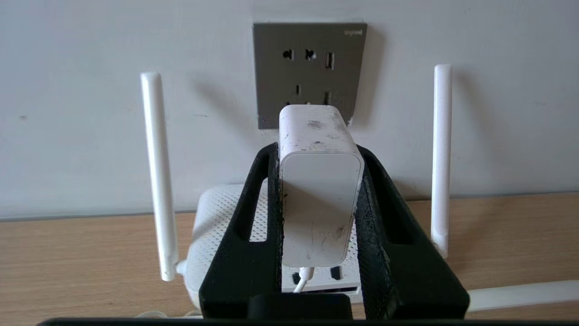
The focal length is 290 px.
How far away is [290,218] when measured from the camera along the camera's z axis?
0.114 metres

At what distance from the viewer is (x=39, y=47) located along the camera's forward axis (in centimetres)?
22.1

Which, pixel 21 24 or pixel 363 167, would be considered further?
pixel 21 24

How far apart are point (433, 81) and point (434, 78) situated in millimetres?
20

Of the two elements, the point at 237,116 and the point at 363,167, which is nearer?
the point at 363,167

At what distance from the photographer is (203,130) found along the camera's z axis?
0.894 feet

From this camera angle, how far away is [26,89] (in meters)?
0.238

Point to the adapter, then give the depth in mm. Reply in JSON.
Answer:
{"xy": [319, 181], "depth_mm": 105}

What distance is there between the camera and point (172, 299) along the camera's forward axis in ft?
0.830

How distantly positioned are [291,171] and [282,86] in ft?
0.520

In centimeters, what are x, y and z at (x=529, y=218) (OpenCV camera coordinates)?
(26.7, 5.6, 32.7)

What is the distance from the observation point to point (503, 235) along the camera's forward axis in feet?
1.017

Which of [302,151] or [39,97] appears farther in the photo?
[39,97]

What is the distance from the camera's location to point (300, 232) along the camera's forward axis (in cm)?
11.9

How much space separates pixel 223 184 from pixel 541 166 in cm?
36.7

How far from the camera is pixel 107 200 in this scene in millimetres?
309

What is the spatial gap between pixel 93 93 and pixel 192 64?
8.8cm

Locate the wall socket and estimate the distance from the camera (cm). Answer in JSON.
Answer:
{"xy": [310, 74], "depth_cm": 24.1}

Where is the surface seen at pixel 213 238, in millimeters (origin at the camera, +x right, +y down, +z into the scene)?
(-67, 61, 255)
